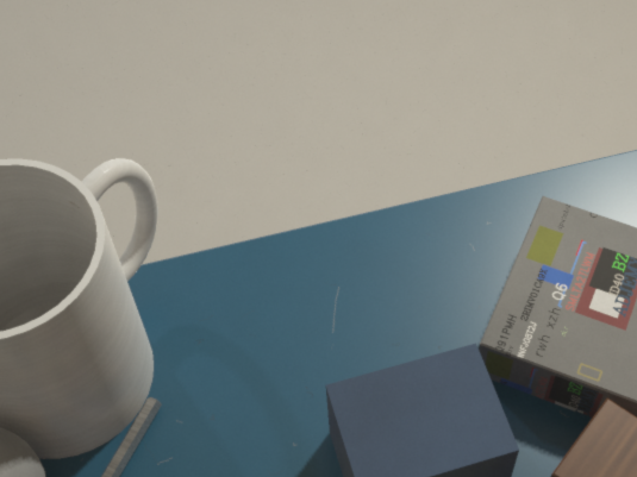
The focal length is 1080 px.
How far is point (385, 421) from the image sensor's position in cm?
43.1

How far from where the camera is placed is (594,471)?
0.436 meters

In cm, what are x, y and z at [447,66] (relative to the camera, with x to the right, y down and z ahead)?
(17.1, -22.9, 143.5)

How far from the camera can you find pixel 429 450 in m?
0.423

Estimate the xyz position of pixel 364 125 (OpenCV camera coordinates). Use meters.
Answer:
(0.060, -0.144, 1.384)

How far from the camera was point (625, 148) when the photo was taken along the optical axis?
1347 mm

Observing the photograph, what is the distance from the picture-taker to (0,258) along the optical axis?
48.0 centimetres

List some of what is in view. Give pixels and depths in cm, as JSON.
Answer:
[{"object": "block", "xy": [617, 476], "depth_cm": 43.4}, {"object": "mug", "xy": [13, 272], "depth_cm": 49.2}]

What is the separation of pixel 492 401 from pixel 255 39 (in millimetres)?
1103

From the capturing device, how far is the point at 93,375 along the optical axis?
0.439 meters

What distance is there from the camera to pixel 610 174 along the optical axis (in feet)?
1.814

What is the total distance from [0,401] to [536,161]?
39.55 inches

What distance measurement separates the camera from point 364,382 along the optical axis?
44.1 centimetres
